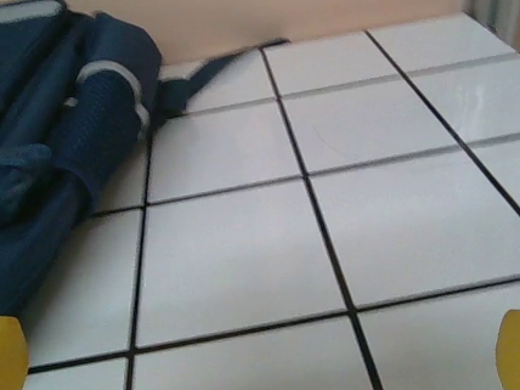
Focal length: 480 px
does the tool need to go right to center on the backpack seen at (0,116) No.
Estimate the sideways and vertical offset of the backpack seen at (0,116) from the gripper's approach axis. Left 0.149 m, down 0.029 m.
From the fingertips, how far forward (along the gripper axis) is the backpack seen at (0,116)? 0.196 m.
